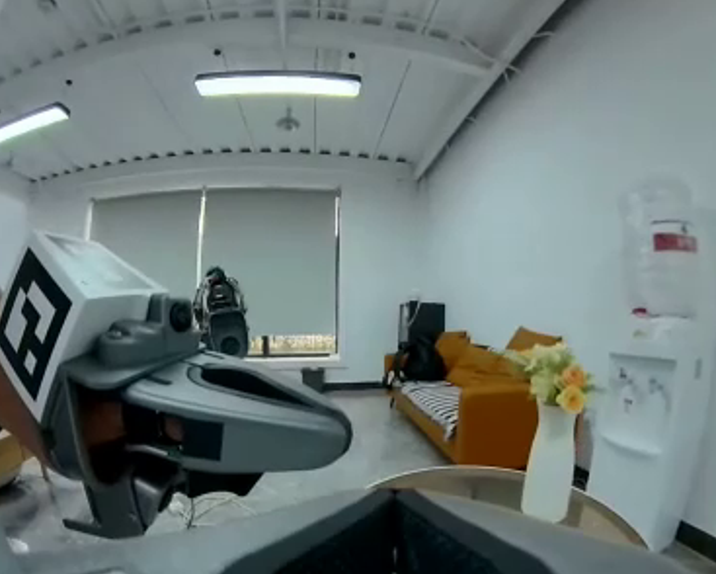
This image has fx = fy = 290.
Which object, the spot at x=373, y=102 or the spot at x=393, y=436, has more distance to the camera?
the spot at x=373, y=102

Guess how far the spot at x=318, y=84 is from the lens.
206 centimeters

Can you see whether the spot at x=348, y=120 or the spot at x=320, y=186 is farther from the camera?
the spot at x=320, y=186

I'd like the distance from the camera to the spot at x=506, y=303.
198 centimeters

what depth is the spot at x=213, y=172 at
370 centimeters

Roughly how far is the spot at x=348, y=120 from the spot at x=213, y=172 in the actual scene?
187 centimeters

